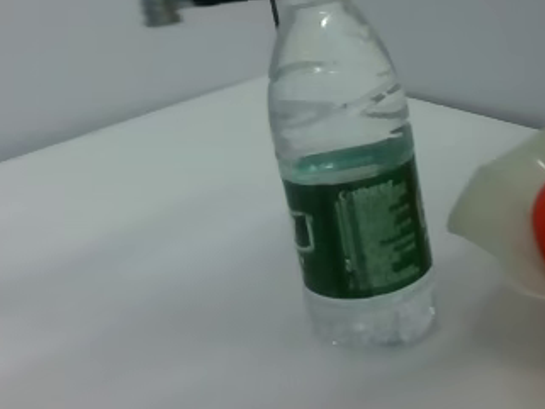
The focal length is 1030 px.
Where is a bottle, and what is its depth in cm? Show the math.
Pixel: (337, 102)
Opposite edges: (280, 166), (413, 141)
Apparent size = √((413 − 280)² + (166 − 141)²) = 135 px
Real size ≈ 5.7 cm
Distance = focal length × real size ÷ apparent size = 1030 × 5.7 ÷ 135 = 43.5 cm
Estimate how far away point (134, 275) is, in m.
0.571
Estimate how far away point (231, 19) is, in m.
0.920
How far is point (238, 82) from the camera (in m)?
0.933
